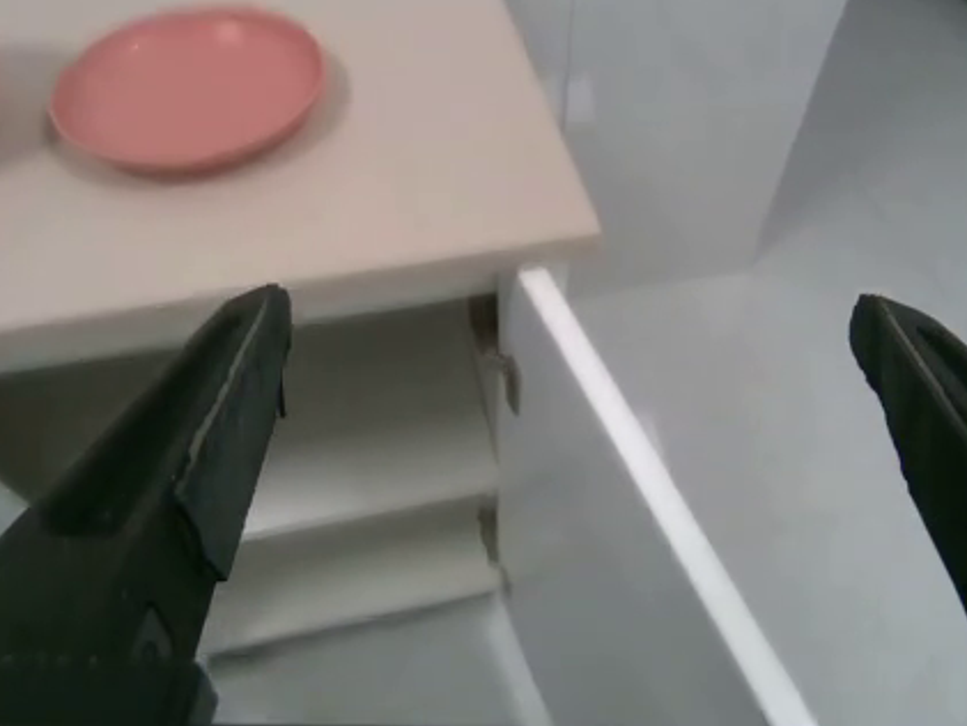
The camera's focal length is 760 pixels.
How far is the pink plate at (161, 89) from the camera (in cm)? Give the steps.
Real size ≈ 16.6 cm
Edge pixels: (56, 89), (320, 89)
Size in the image = 320 − 56 = 264 px
Distance from the camera = focal length × real size ÷ size in the image = 760 × 16.6 ÷ 264 = 47.8 cm
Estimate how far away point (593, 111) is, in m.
1.13
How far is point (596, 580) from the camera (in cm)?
51.0
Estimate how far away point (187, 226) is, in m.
0.43
